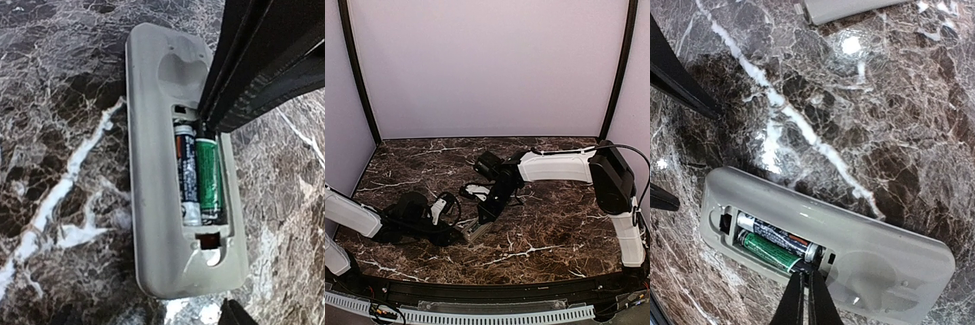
- fingertip distance (the green wrap located at x=209, y=180): 5.7 cm
- forward gap from the fingertips along the approach axis to the black wrap located at x=185, y=177: 4.0 cm
- the black wrap located at x=185, y=177 left/right of gripper: right
- the remote control located at x=161, y=236 L-R distance from jaws: right by 0.3 cm
- tool-frame up/down offset to the black wrap located at x=185, y=177: up by 3.4 cm
- Wrist camera up/down from the gripper axis toward the remote control located at x=161, y=236: up
- TCP approach distance the remote control located at x=161, y=236: 2.1 cm
